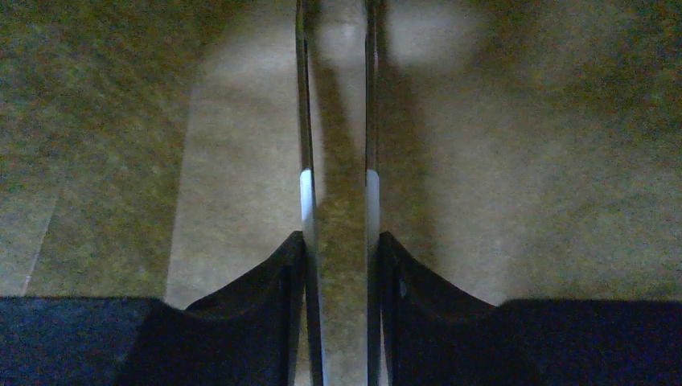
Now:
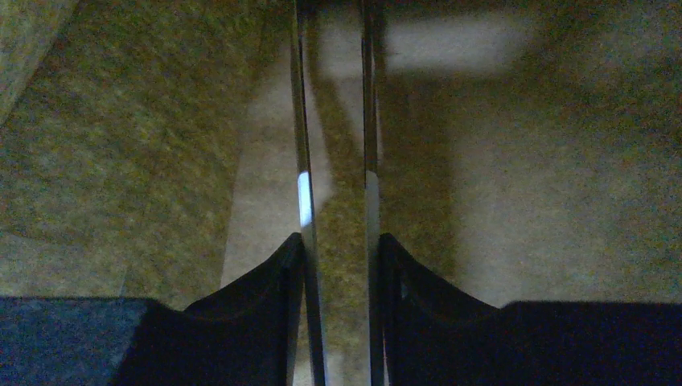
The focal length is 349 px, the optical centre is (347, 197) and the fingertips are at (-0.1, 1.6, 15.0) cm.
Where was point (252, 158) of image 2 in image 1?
[203, 116]
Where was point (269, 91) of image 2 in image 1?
[219, 49]
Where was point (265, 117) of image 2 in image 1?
[217, 76]
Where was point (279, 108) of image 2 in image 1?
[231, 68]
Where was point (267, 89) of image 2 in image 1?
[217, 47]
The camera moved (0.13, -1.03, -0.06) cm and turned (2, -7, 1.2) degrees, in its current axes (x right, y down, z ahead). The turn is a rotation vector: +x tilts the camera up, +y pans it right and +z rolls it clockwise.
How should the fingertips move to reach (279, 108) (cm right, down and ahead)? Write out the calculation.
Match in image 1: (231, 68)
Lens distortion: too large to triangulate
Estimated depth ~ 18.7 cm
Right of the camera = (x - centre x) * depth / focal length = (279 - 347) * 18.7 / 349 = -3.6 cm
Down from the camera = (y - centre y) * depth / focal length = (108 - 197) * 18.7 / 349 = -4.8 cm
Offset = (right, down, depth) - fingertips = (-3.6, -4.8, 18.7) - (-0.1, 1.6, 15.0) = (-3.5, -6.4, 3.7) cm
Would closing now pinch that exact spot? no
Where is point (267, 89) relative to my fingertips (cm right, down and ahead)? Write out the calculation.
Match in image 1: (217, 47)
Lens distortion: small
With the camera's turn undone = (217, 47) rotated by (-2, 7, -1.2) degrees = (262, 69)
Parallax in y = 69 - 89 = -20 px
Pixels from centre = 69 - 197 = -128 px
Depth = (focal length * move down - pixels from centre * move ahead) / parallax = (349 * (-1.03) - (-128) * (-0.06)) / (-20) = (-359.47 - 7.68) / (-20) = -367.15 / (-20) = 18.4 cm
Right of the camera = (x - centre x) * depth / focal length = (267 - 347) * 18.4 / 349 = -4.2 cm
Down from the camera = (y - centre y) * depth / focal length = (89 - 197) * 18.4 / 349 = -5.7 cm
Offset = (right, down, depth) - fingertips = (-4.2, -5.7, 18.4) - (-0.1, 1.6, 15.0) = (-4.1, -7.3, 3.4) cm
Would closing now pinch that exact spot? no
